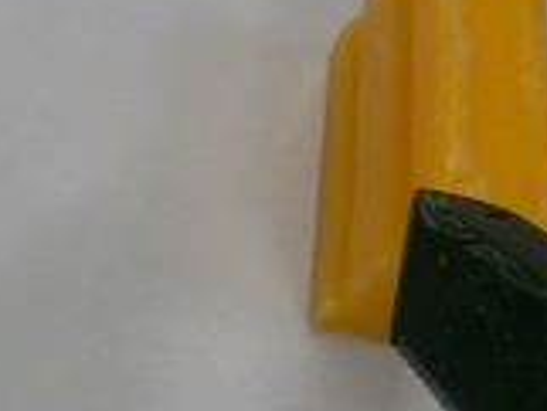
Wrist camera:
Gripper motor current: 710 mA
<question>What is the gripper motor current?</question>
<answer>710 mA</answer>
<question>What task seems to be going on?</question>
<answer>Probably grasping a yellow-orange object</answer>
<question>Which sits closer to the camera, the surface at x=426, y=151 or the surface at x=229, y=62, in this frame?</question>
<answer>surface at x=426, y=151</answer>
<question>Work out which of the surface at x=249, y=154 and the orange block at x=439, y=100 is closer to the camera.</question>
<answer>orange block at x=439, y=100</answer>
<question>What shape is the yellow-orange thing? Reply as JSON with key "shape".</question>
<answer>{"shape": "blocky with long ridges"}</answer>
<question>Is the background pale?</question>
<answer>Yes, it is.</answer>
